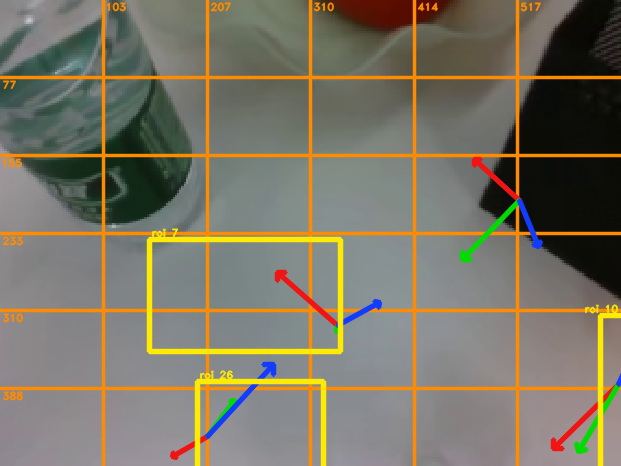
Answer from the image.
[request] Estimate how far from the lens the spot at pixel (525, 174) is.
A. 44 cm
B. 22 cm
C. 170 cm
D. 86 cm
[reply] B
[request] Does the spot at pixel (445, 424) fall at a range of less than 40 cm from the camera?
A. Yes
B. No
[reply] A
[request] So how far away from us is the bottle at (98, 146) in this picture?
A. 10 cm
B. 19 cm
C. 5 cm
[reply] B
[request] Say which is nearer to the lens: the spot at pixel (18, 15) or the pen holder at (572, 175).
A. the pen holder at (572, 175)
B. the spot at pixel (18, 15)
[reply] B
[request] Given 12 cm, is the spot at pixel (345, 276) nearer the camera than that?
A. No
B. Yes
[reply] A
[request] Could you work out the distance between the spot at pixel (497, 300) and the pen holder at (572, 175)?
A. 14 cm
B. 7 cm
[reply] B
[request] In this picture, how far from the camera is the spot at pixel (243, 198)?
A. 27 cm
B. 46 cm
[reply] A
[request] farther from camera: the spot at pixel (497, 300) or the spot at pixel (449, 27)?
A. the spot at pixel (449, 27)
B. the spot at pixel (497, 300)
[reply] A
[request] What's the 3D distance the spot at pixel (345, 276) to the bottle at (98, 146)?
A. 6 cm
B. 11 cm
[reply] B
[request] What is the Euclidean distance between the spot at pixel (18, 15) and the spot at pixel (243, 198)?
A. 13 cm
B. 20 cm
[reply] A
